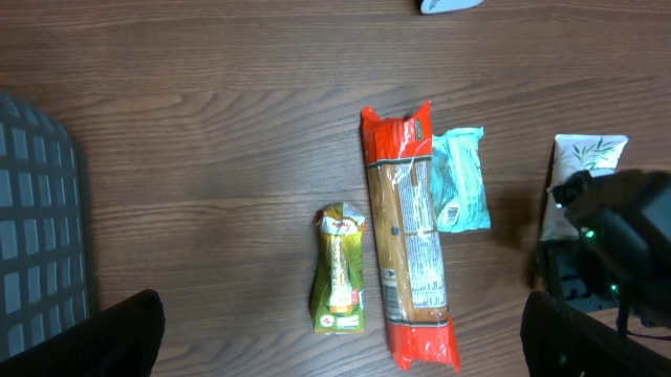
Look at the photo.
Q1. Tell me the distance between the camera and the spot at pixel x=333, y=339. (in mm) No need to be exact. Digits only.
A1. 404

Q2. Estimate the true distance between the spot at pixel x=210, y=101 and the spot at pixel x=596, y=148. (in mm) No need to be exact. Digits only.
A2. 493

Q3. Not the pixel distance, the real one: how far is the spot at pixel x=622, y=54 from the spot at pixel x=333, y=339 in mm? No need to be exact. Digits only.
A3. 550

